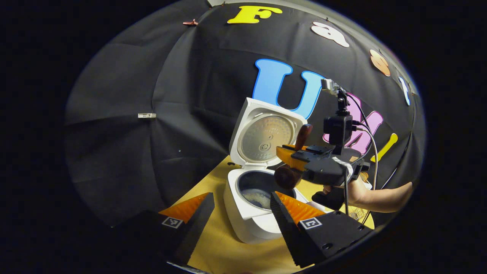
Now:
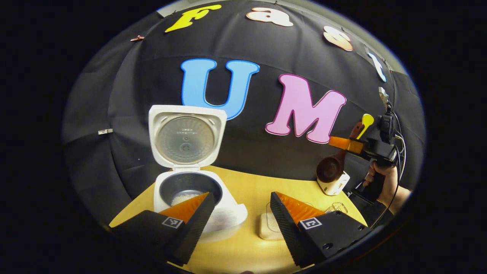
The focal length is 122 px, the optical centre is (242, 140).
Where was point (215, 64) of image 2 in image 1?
[291, 71]
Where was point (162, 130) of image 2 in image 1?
[252, 125]
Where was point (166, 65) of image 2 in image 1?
[236, 58]
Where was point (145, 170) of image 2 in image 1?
[183, 163]
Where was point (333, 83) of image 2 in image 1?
[376, 104]
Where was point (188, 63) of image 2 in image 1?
[263, 62]
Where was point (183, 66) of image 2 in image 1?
[258, 64]
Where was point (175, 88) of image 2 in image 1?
[246, 84]
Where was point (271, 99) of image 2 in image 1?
[332, 112]
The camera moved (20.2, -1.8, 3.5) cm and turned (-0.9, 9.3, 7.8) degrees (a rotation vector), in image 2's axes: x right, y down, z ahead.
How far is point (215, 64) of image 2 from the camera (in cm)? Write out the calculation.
Match in image 1: (291, 71)
Lens distortion: too large to triangulate
Depth ~ 39.4 cm
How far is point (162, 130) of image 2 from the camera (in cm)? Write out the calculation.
Match in image 1: (252, 125)
Lens distortion: too large to triangulate
Depth ~ 30.7 cm
